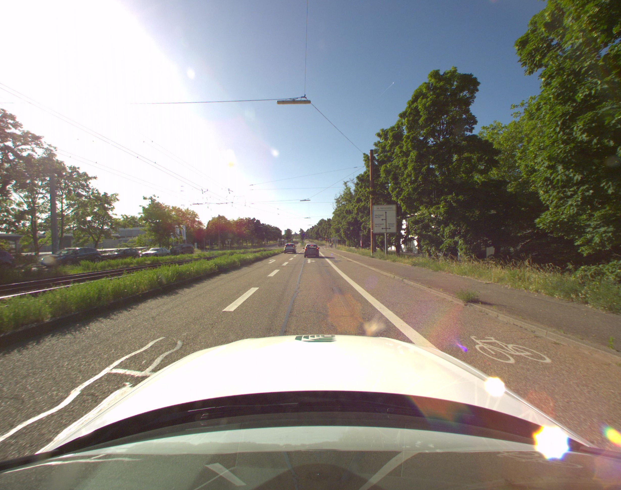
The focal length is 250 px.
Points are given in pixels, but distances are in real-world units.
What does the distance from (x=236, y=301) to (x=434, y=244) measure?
15.3 meters

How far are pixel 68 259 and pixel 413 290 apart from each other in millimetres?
26709

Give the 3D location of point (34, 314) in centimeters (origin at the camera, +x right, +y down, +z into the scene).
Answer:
(-504, 126, 454)

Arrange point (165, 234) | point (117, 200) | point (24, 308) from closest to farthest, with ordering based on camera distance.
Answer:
point (24, 308) < point (117, 200) < point (165, 234)

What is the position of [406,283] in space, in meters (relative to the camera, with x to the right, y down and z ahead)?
(3.57, 1.40, 9.12)

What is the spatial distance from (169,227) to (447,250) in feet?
144

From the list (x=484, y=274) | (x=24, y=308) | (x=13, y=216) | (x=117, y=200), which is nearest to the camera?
(x=24, y=308)

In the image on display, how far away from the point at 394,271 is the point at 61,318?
1171cm

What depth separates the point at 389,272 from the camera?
11.9 metres

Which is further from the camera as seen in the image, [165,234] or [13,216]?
[165,234]

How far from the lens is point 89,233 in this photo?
34577 mm

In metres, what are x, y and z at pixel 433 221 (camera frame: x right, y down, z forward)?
(8.47, -1.61, 16.78)

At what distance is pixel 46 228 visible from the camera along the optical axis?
27.3m

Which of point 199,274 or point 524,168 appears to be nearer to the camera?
point 524,168

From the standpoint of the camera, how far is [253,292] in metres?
7.47

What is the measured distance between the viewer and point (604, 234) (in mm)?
6655

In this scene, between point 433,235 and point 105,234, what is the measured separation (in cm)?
4060

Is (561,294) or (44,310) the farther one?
(561,294)

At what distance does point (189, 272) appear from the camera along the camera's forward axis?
33.9 feet

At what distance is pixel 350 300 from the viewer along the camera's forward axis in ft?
21.1

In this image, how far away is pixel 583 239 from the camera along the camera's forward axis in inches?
319

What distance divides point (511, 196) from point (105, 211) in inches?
1778

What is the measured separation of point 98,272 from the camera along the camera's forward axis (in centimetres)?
1385
